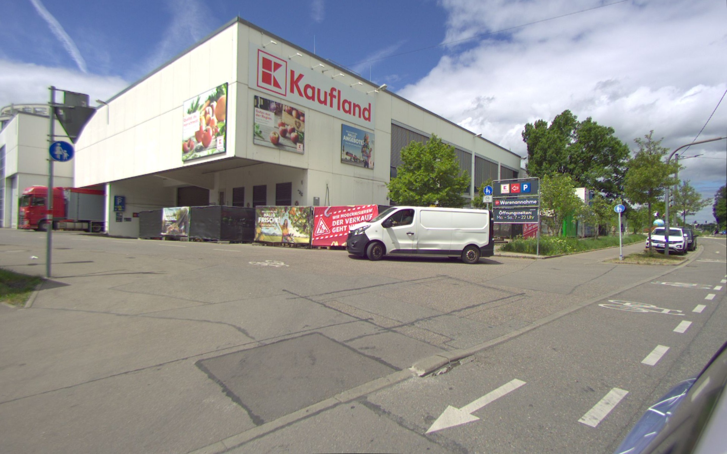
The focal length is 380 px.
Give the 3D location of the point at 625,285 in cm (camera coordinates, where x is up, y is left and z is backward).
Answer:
(-154, -684, -965)

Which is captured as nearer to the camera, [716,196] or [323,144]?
[323,144]

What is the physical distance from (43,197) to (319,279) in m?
35.7

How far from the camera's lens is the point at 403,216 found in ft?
42.9

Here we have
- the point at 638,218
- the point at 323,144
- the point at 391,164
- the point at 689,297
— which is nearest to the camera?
the point at 689,297

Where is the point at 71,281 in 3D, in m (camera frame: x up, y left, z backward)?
(-1.10, 5.56, -7.29)

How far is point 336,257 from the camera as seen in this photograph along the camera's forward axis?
43.4 ft

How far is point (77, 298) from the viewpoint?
617 cm

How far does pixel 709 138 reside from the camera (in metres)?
18.4

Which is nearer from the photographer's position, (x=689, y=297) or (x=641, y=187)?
(x=689, y=297)

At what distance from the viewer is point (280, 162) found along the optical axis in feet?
70.6

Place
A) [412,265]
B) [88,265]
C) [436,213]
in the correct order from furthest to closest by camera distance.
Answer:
[436,213]
[412,265]
[88,265]

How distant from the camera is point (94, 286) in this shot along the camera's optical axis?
6996 mm

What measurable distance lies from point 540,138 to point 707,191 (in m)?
21.4

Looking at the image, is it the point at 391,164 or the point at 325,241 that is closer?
the point at 325,241

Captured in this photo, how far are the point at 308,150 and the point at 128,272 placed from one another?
620 inches

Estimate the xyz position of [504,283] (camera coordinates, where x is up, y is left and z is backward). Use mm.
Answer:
(-1456, -3649, -9386)

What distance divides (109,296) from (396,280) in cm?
571

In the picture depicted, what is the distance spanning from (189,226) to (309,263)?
46.4ft

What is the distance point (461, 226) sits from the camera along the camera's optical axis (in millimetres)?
13307

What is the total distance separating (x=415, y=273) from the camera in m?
10.3

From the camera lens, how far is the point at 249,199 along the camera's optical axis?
89.1 feet

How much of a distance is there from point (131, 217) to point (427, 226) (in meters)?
31.2
